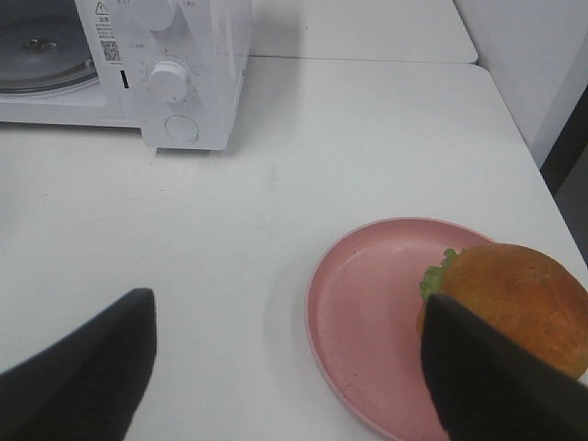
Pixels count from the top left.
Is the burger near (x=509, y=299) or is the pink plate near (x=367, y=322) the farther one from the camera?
The pink plate
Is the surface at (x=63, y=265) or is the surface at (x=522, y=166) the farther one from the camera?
The surface at (x=522, y=166)
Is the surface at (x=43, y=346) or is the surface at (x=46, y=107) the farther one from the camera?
The surface at (x=46, y=107)
